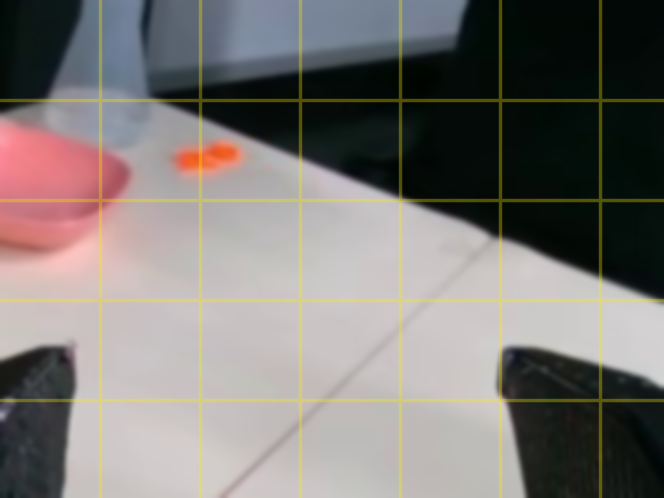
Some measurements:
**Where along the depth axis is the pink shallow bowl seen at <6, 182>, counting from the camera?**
roughly 67.1 centimeters

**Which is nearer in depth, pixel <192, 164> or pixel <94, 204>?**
pixel <94, 204>

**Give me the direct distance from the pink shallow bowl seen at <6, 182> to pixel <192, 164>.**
roughly 17.1 centimeters

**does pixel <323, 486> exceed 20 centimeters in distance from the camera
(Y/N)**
Y

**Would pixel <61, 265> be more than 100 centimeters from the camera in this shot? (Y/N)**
N

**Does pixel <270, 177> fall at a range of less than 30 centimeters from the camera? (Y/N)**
N

